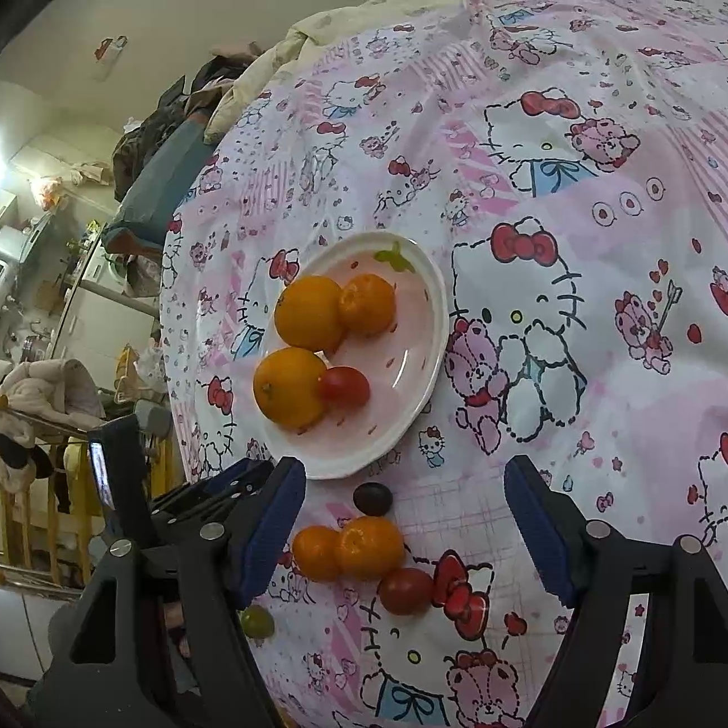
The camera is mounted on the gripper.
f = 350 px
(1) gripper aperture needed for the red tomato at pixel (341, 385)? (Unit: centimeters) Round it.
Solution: 4
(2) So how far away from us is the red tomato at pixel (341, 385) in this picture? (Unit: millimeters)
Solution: 231
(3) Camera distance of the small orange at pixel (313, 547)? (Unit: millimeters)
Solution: 199
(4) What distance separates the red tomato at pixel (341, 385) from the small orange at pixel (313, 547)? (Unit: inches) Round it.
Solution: 4
